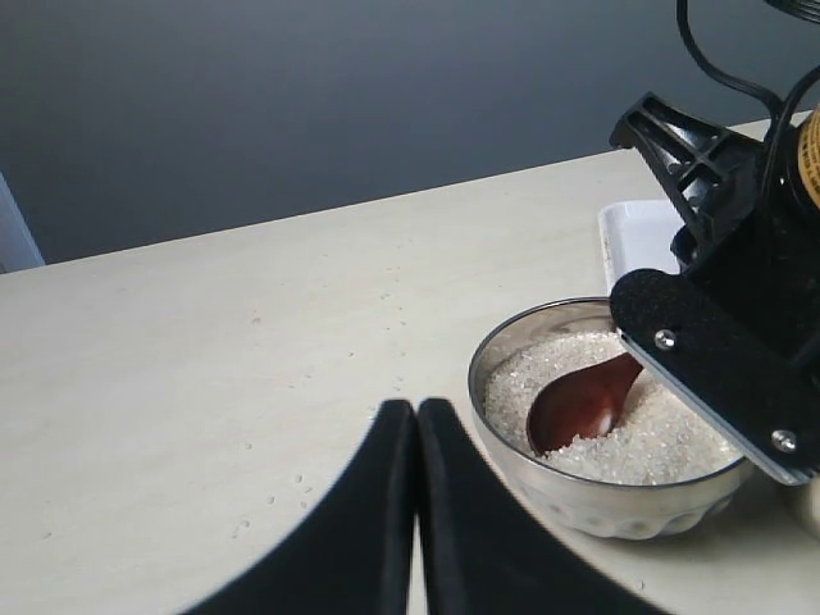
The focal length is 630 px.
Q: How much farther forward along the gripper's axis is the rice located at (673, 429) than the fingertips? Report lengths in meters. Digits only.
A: 0.189
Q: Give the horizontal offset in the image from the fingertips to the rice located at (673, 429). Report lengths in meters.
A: 0.140 right
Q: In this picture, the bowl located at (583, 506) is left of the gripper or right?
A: right
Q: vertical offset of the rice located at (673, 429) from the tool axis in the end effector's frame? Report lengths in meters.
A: 0.122 down
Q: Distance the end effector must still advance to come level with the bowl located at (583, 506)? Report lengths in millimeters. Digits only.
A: 127
